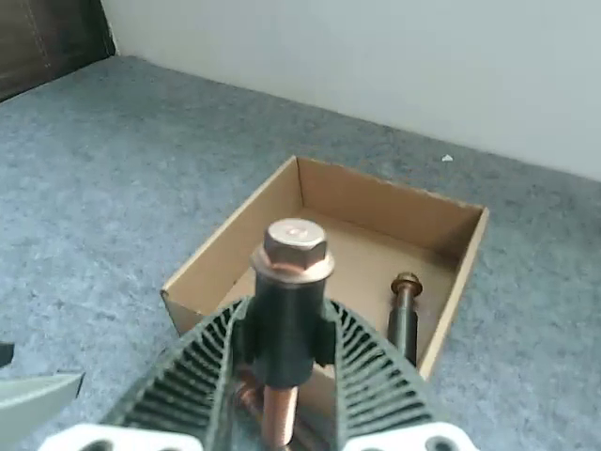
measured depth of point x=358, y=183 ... 322 mm
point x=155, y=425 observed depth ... 76 mm
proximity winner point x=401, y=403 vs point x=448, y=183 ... point x=401, y=403
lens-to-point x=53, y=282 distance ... 321 mm
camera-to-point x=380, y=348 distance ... 97 mm
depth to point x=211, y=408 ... 82 mm
